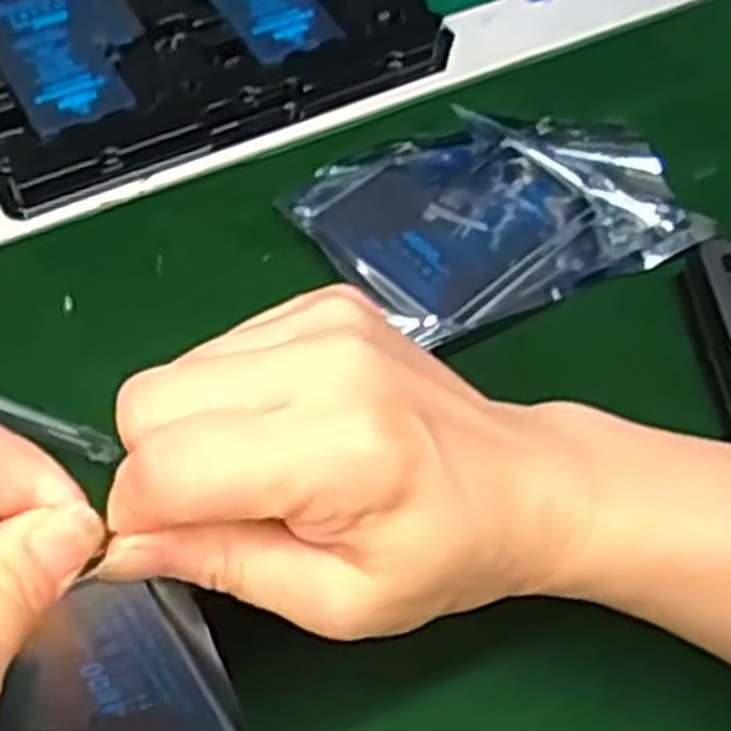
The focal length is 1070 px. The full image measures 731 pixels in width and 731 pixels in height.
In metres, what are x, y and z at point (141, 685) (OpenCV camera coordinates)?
(-0.055, 0.078, 0.266)

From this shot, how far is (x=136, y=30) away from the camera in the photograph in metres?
0.469

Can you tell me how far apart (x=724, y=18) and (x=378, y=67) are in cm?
18.3

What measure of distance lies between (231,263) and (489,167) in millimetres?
111

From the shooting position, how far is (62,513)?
0.245 metres

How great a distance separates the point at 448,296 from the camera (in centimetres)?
39.3

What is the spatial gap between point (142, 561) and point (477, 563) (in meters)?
0.075

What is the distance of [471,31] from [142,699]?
1.129 feet

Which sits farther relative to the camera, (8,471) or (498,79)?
(498,79)

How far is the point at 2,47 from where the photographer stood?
450 mm

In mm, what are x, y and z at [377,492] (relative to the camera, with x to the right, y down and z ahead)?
(2, 26, 227)

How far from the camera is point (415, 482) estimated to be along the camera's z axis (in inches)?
9.12

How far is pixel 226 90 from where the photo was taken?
0.436 m

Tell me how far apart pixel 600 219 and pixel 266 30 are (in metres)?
0.171

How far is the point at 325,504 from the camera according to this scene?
226 mm

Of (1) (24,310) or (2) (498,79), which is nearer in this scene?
(1) (24,310)

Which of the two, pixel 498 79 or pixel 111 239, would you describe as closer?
pixel 111 239

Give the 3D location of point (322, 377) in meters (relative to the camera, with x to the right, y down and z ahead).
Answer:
(-0.009, 0.002, 0.231)

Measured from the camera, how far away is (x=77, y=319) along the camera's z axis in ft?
1.248

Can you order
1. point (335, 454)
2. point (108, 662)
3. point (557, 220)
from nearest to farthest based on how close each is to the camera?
point (335, 454), point (108, 662), point (557, 220)

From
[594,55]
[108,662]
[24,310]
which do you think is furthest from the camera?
[594,55]

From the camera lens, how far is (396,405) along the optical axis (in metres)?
0.235

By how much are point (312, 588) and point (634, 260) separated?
23.7cm
